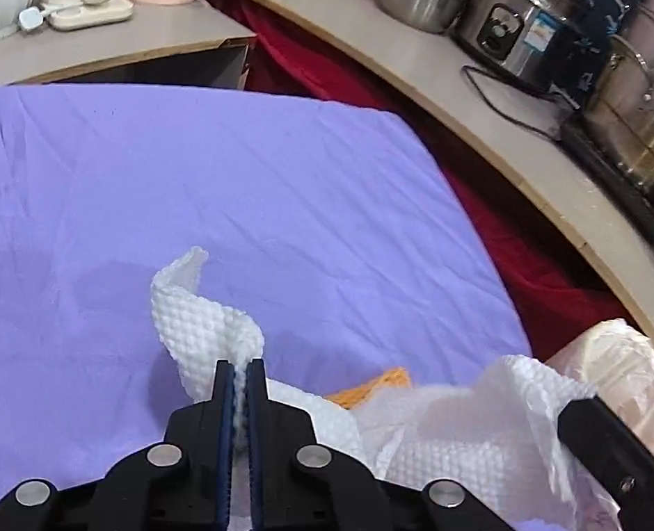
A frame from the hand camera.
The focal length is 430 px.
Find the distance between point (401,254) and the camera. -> 37.7 cm
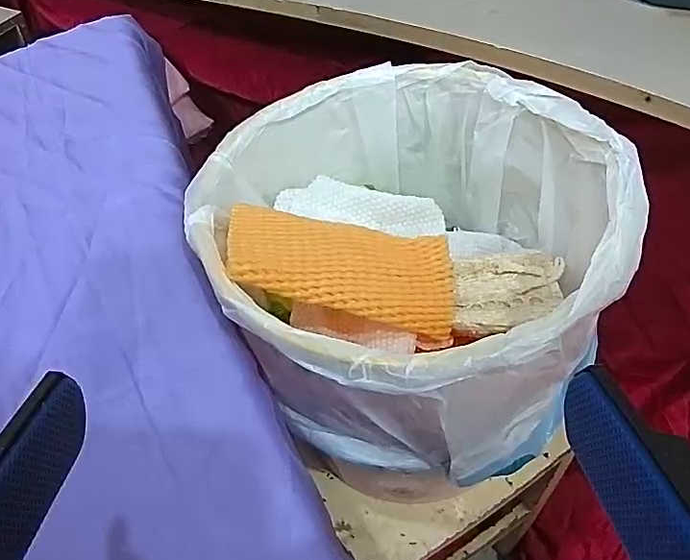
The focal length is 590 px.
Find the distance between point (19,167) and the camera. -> 42.0 cm
